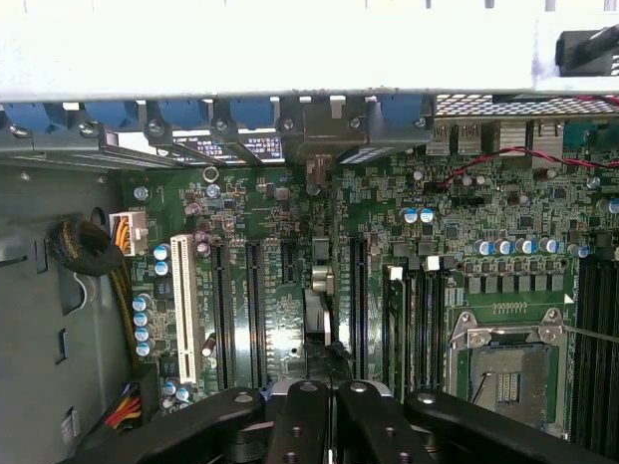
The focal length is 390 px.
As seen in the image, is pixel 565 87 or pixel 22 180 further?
pixel 22 180

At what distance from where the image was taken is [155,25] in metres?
0.076

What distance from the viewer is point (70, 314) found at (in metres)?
0.183

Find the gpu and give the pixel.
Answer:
(320, 321)

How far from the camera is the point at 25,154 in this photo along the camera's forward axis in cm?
12.8

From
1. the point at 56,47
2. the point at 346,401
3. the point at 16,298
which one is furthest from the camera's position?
the point at 16,298

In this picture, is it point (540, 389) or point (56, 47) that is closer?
point (56, 47)

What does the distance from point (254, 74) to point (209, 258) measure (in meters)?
0.167

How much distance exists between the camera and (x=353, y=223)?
9.21 inches

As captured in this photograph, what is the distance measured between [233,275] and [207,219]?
0.119ft

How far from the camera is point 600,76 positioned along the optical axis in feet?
0.271

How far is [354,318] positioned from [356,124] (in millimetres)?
145

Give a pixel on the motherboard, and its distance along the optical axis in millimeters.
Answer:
(279,321), 237 millimeters

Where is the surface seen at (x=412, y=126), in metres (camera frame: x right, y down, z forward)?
(0.032, -0.033, 0.122)

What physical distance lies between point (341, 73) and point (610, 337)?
26.6 cm

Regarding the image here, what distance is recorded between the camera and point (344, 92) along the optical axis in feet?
0.264

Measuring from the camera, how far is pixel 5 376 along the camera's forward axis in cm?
14.1

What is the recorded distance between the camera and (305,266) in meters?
0.235

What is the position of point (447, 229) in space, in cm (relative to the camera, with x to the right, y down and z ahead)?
(8.3, -0.1, 23.6)
